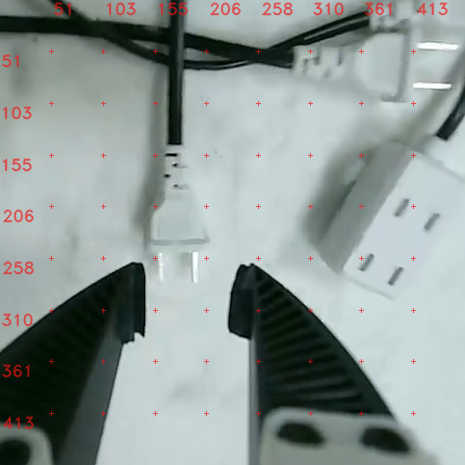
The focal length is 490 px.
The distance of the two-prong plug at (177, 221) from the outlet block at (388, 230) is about 7 cm.
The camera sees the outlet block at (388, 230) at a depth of 16 cm.
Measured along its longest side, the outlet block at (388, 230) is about 5 cm.
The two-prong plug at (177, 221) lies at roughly 18 cm from the camera.
